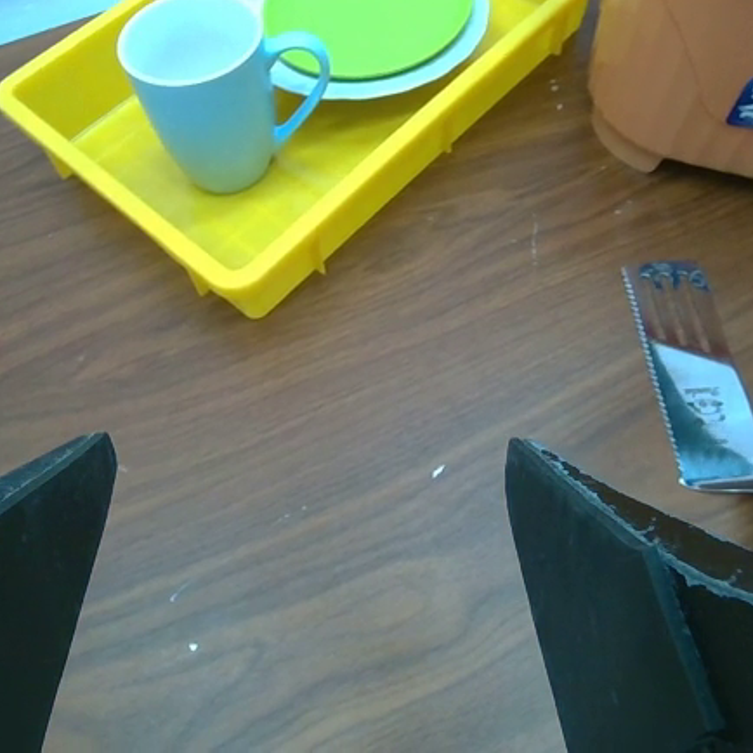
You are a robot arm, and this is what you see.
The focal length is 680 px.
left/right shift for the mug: left: 77 millimeters
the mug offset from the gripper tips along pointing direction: 315 millimeters
